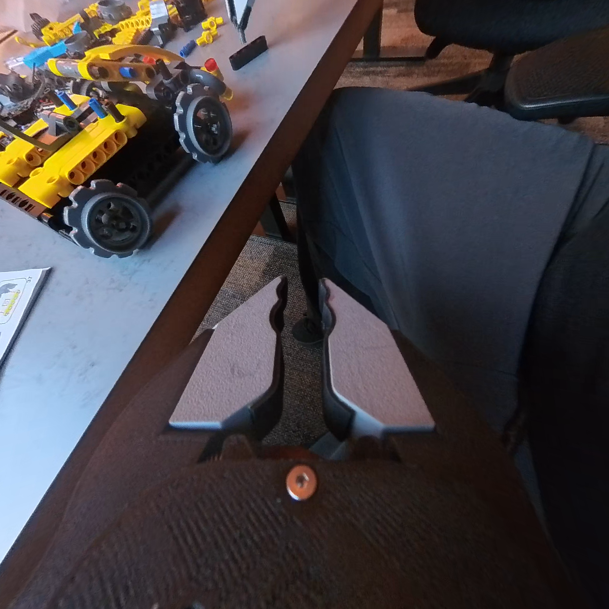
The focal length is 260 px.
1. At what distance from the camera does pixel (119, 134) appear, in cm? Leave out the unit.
14.1
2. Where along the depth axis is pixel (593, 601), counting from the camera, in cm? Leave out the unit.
10.6
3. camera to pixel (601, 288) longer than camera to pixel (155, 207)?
no
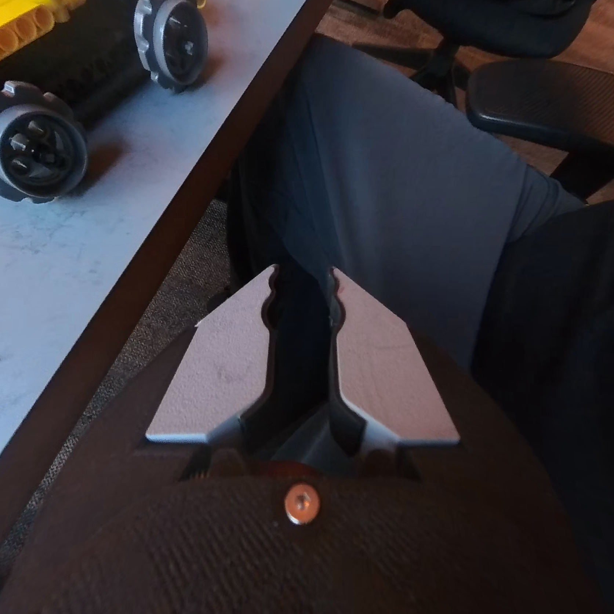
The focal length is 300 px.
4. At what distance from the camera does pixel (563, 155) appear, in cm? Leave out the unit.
115.4
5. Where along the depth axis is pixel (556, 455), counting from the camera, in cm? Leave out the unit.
14.0
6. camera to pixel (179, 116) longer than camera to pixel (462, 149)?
no
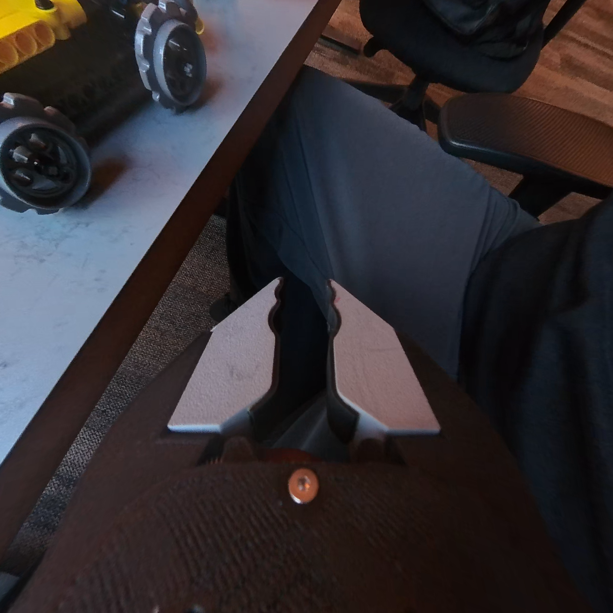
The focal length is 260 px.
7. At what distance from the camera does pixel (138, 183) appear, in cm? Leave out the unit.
12.4
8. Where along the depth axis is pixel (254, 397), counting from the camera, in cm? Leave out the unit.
7.0
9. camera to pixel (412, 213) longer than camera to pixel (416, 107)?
no
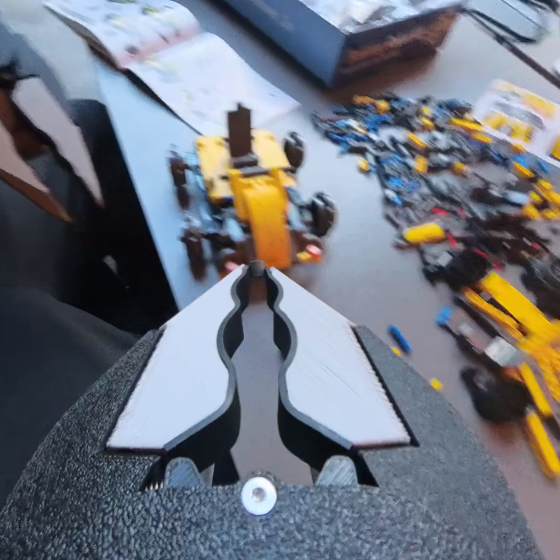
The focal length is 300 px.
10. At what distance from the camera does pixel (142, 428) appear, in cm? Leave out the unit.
6.2
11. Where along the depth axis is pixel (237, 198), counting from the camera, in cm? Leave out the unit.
23.1
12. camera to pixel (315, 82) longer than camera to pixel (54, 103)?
yes
